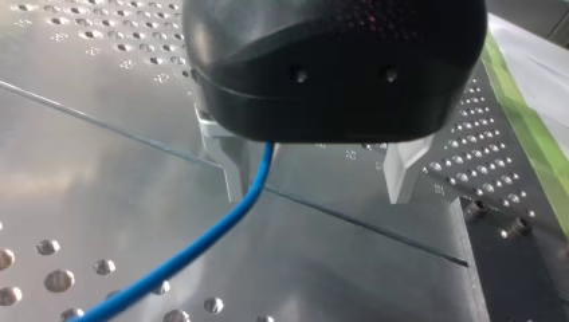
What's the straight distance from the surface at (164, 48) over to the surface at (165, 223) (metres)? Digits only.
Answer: 0.141
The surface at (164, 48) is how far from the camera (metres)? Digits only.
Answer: 0.260
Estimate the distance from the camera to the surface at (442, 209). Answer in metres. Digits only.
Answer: 0.240
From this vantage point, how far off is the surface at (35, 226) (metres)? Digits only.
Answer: 0.145
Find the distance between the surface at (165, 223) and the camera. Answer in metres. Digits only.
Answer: 0.166
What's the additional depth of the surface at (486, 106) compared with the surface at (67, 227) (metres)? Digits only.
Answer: 0.236
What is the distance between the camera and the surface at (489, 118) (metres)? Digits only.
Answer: 0.368
